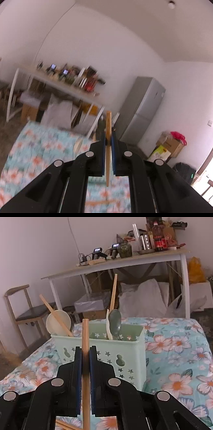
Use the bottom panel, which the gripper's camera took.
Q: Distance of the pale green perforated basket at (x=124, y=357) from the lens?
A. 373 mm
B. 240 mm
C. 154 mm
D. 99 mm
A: B. 240 mm
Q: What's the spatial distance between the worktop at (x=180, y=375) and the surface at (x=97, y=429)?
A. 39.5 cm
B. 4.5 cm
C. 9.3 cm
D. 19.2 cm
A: D. 19.2 cm
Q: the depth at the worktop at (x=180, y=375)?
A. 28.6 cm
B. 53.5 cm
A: A. 28.6 cm
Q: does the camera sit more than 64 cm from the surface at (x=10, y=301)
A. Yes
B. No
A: A. Yes
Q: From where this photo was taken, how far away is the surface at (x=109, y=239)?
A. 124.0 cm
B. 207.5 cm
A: B. 207.5 cm
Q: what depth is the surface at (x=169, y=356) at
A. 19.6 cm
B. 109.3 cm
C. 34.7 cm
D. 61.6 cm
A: C. 34.7 cm
